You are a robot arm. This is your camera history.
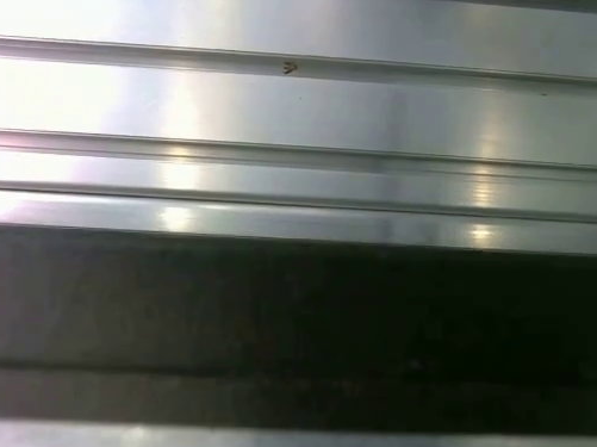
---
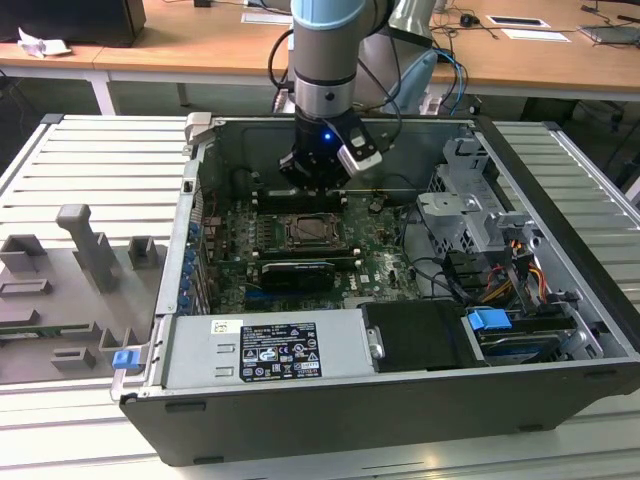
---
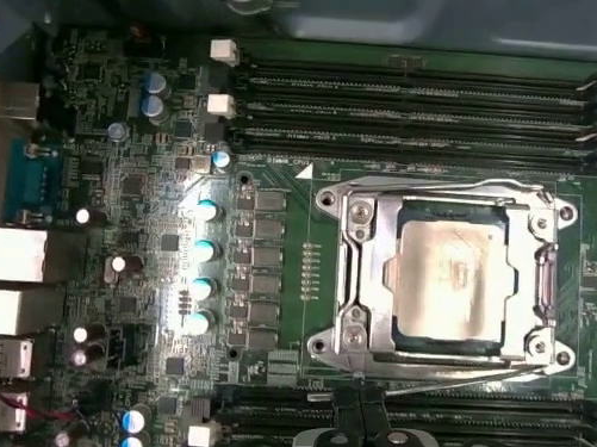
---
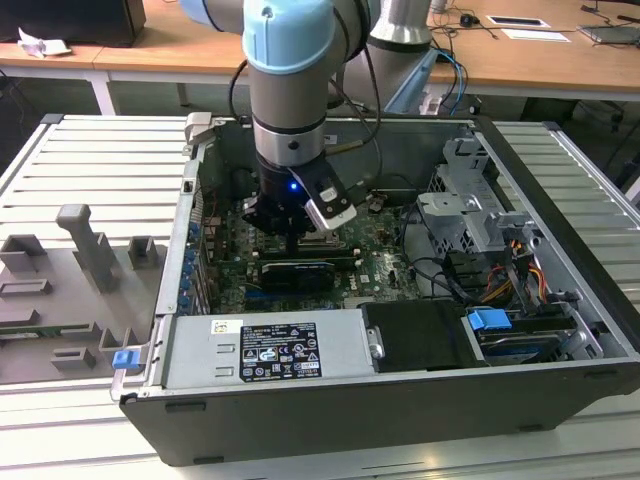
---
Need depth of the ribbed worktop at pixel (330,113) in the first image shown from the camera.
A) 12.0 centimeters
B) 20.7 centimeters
B

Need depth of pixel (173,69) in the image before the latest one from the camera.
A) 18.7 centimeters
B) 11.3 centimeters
A

